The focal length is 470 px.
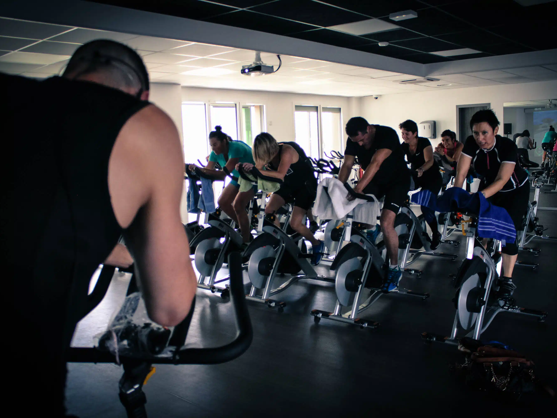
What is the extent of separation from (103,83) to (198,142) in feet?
33.8

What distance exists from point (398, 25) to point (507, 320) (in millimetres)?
4179

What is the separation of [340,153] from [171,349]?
1346 cm

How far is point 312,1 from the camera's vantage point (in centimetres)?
502

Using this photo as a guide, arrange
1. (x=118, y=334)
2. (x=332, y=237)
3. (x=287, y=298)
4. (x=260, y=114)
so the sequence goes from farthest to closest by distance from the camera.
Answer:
(x=260, y=114), (x=332, y=237), (x=287, y=298), (x=118, y=334)

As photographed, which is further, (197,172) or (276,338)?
(197,172)

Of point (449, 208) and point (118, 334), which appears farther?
point (449, 208)

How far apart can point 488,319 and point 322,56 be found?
200 inches

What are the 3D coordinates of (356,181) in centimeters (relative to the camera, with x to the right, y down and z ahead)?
(107, -37, 648)

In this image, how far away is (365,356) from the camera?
291 centimetres

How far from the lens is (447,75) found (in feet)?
31.4

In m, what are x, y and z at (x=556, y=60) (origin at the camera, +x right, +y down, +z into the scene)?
(4.74, -2.54, 8.01)

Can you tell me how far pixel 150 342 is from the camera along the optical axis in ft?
2.42

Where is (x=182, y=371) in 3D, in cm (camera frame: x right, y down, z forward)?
(-57, 96, 279)

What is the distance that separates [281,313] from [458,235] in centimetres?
399

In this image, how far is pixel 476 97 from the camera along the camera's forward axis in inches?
457

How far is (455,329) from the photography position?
300cm

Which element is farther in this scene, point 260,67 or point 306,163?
point 260,67

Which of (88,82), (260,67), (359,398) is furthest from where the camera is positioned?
(260,67)

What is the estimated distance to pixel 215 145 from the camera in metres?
4.91

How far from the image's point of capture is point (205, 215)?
5.14 metres

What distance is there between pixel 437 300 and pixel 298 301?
1165 mm

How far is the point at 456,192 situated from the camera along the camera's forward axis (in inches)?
116
